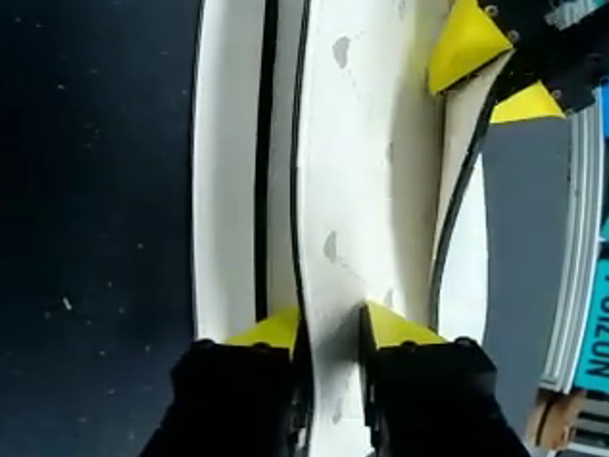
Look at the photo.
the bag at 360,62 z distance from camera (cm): 10.4
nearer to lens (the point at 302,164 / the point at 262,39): point at 302,164
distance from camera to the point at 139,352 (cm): 11.5
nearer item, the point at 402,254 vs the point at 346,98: point at 346,98
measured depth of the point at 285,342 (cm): 9.1
